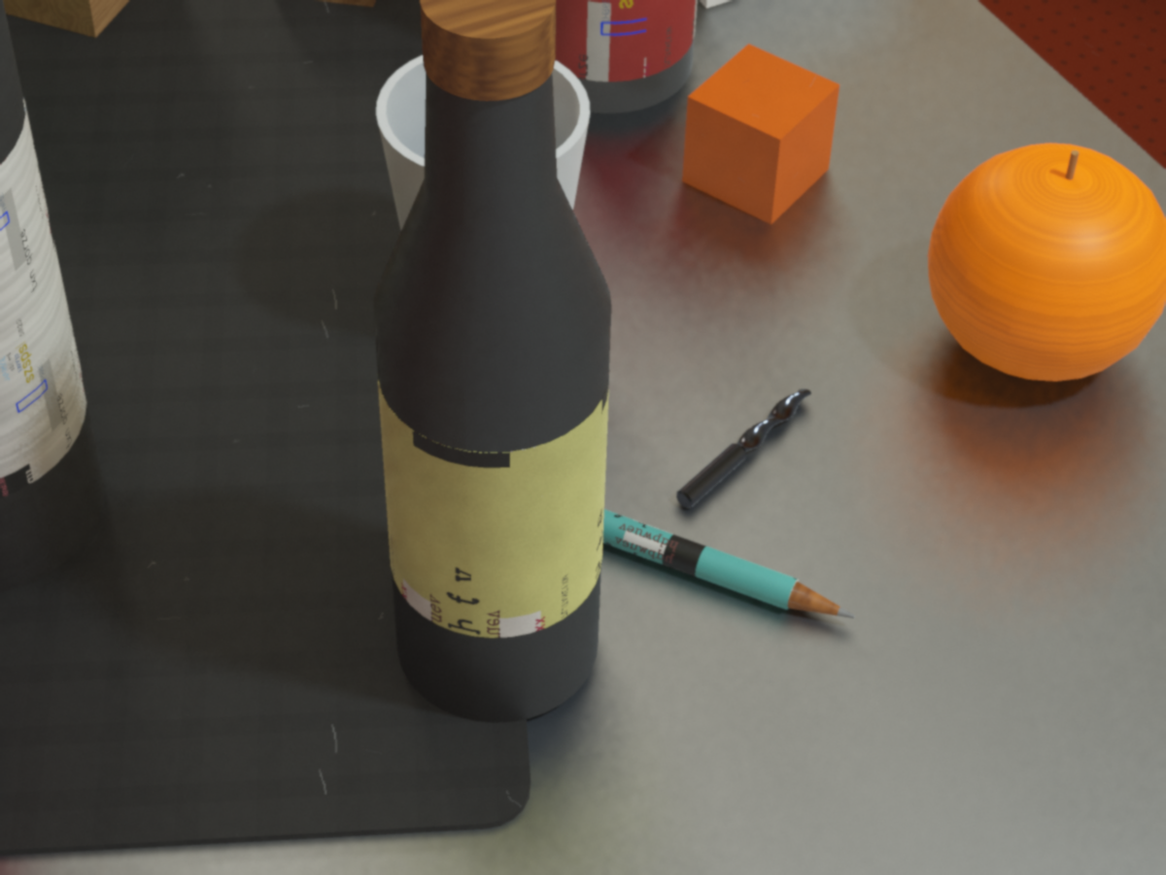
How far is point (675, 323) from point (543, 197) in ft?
0.790

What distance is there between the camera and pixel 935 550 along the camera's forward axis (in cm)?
68.4

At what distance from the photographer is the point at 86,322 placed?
742mm

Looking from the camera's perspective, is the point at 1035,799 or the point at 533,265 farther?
the point at 1035,799

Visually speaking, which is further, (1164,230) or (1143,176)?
(1143,176)

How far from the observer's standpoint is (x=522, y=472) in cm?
55.6

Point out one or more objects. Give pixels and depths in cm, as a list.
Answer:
- pen (714,566): 66.7 cm
- cube (759,132): 76.3 cm

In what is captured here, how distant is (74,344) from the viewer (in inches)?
25.36

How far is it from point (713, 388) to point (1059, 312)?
0.116 m

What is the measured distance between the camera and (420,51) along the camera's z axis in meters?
0.848

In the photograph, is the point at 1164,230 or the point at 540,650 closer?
the point at 540,650

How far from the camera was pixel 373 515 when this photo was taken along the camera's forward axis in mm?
686

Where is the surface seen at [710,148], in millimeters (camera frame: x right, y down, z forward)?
(46, -103, 783)

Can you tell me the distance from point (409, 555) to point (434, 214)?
115mm

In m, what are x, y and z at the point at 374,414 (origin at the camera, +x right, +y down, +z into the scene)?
(-0.068, -0.007, 0.716)

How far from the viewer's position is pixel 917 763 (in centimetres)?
62.9

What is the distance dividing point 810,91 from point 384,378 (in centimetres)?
28.0

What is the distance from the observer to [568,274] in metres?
0.529
